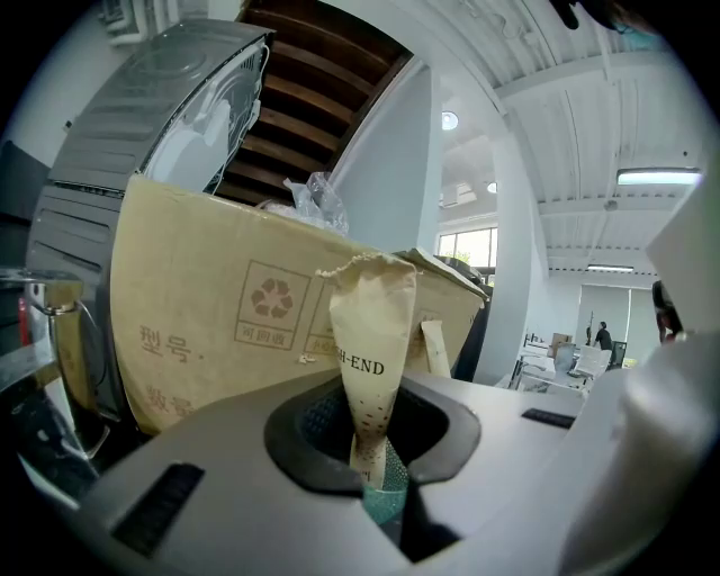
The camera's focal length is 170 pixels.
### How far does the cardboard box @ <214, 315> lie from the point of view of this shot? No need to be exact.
~113 millimetres

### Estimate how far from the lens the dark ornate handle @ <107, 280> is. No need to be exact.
I can't find the dark ornate handle in this picture.

